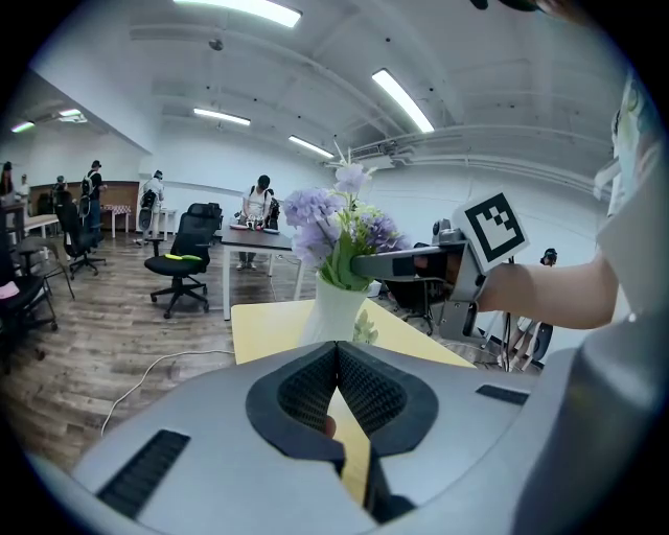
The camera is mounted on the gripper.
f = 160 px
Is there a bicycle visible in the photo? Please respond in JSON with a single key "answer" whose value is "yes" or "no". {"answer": "no"}
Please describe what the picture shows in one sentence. A wide-angle view past a gripper shows purple flowers in a white vase on a yellow table, with a second gripper bearing a black-and-white square marker beside them and several people, desks and office chairs in the room behind.
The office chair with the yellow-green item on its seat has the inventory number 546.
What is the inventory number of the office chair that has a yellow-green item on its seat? Inventory number 546
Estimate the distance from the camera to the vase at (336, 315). 0.22 m
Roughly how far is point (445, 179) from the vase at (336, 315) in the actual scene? 4.32 m
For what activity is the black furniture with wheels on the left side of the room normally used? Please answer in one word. Sitting
